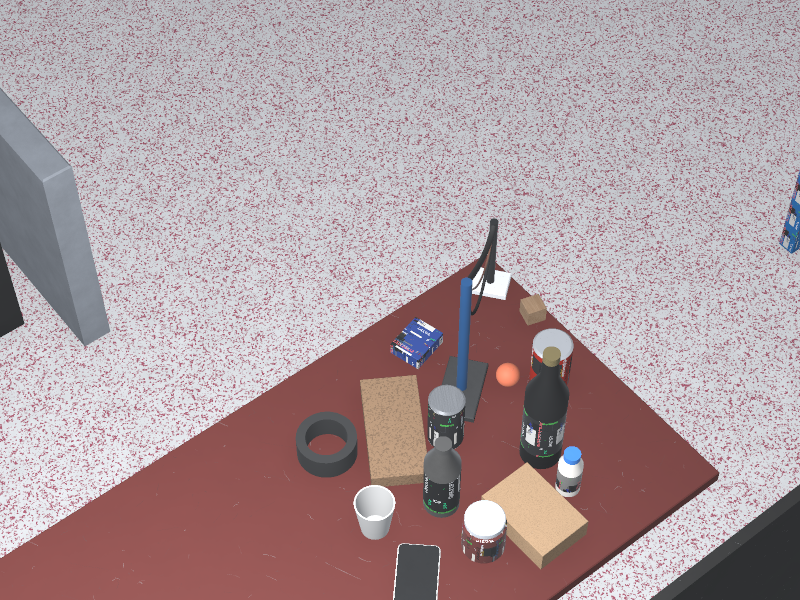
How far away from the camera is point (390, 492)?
2.859m

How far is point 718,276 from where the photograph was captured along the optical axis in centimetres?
403.9

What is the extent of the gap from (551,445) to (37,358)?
4.856 feet

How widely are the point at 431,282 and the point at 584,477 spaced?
114.4 cm

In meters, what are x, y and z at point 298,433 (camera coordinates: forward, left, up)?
(2.974, 0.181, -0.239)

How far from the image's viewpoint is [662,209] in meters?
4.171

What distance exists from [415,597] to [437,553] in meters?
0.093

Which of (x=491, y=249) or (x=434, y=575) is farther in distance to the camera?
(x=491, y=249)

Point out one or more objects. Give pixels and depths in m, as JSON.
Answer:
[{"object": "can", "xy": [446, 414], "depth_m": 2.913}, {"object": "ball", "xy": [507, 374], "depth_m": 3.061}]

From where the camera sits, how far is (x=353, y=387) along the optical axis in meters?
3.094

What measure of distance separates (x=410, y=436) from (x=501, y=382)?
0.209 metres

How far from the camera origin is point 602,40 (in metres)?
4.544

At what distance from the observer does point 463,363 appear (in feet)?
9.848

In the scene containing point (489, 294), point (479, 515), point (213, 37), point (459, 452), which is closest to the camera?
point (479, 515)

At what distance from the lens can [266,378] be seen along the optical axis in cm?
385.6

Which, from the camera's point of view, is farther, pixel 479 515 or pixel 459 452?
pixel 459 452

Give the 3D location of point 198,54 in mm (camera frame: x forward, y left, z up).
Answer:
(4514, 547, 666)

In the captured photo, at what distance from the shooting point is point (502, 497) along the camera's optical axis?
289.4cm
